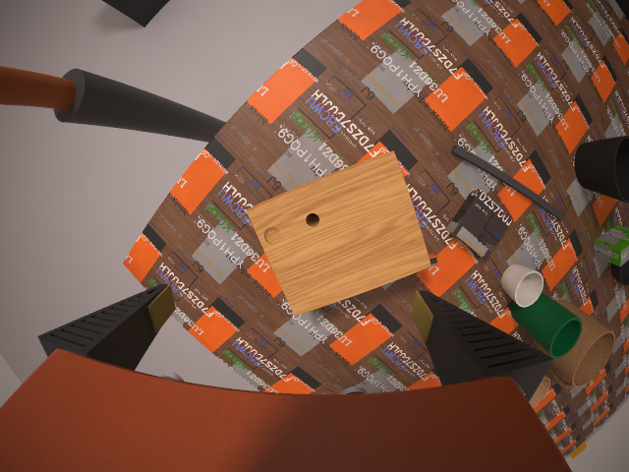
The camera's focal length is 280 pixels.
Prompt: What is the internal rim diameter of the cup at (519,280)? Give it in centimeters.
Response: 4.7

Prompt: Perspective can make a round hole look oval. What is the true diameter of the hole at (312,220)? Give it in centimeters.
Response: 1.3

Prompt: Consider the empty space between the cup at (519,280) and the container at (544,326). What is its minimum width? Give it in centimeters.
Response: 0.6

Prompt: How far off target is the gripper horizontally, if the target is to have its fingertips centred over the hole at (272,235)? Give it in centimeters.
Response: 4.4

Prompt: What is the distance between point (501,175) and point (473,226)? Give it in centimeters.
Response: 8.0

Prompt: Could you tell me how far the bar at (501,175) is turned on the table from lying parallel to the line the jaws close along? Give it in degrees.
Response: 20

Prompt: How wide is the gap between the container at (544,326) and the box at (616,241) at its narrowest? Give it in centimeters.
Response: 14.2

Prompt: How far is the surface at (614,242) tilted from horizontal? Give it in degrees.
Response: 90

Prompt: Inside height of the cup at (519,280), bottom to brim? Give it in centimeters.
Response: 3.9

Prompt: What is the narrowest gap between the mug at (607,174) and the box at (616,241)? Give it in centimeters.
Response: 8.4

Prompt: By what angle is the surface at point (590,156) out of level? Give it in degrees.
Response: 84

